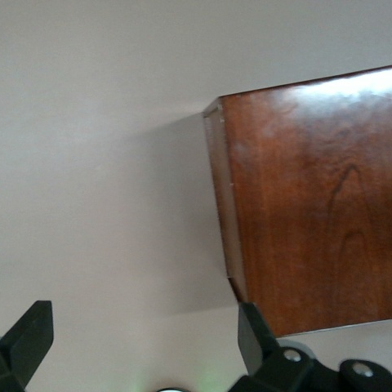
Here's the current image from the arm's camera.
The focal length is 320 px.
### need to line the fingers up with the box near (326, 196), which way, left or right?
Right.

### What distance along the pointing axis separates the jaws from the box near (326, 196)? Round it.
0.25 m.

